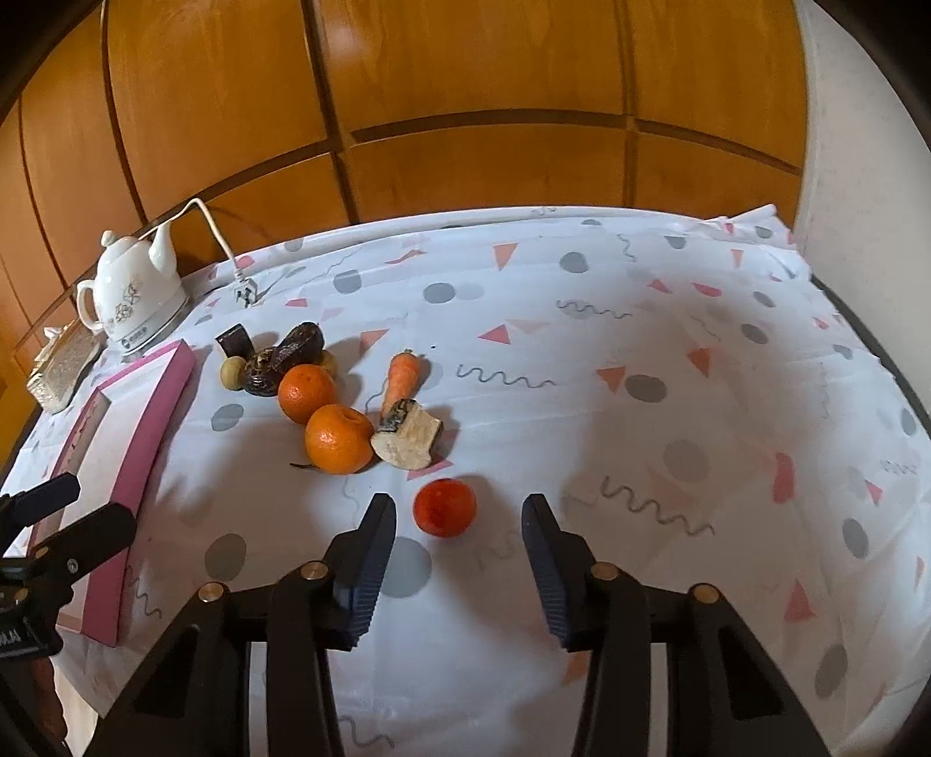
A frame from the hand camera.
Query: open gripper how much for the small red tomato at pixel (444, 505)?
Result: 2.9 cm
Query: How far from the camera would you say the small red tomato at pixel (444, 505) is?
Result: 15.7 cm
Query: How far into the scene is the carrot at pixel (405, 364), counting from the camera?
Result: 23.9 cm
